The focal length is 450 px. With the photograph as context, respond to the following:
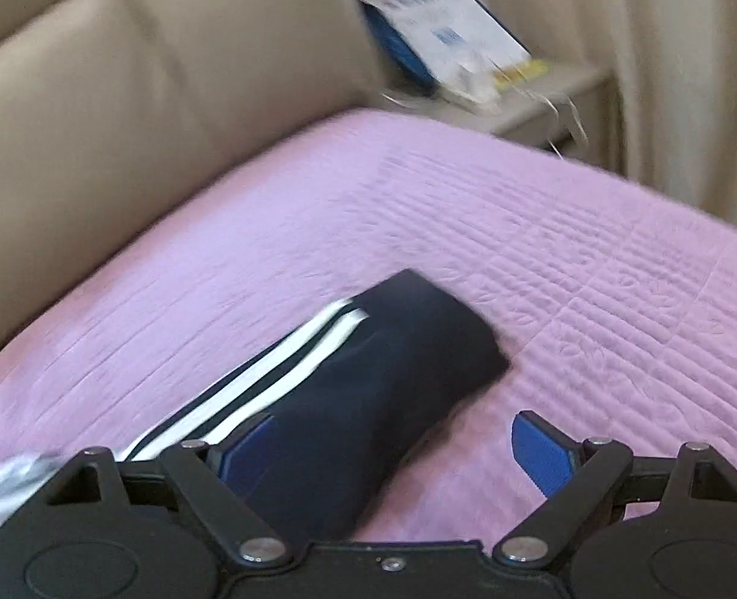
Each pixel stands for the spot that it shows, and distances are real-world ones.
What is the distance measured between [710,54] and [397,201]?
685 mm

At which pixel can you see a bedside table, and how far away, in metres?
(546,101), 0.715 metres

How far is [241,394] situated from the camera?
0.862 ft

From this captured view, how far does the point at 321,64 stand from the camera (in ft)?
1.928

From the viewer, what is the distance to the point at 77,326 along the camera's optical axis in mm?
435

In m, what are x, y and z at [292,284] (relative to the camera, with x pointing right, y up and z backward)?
(-0.061, 0.012, -0.355)

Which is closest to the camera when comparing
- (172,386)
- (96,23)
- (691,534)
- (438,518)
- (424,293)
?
(691,534)

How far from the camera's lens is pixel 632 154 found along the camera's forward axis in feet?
2.736

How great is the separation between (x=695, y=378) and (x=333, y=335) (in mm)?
204

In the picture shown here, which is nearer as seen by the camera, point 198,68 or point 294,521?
point 294,521

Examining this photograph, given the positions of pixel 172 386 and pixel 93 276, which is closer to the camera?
pixel 172 386

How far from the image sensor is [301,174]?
51.0cm

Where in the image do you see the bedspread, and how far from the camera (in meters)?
[600,282], 0.252 meters

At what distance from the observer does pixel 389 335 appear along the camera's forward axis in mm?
240

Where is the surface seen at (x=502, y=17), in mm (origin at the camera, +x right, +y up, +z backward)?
(343, 751, -972)

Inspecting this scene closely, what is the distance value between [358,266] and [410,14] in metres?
0.827

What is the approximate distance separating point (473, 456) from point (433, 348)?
0.059 metres

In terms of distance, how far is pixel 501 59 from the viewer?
2.731 ft

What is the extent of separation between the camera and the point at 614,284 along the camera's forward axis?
0.247 metres
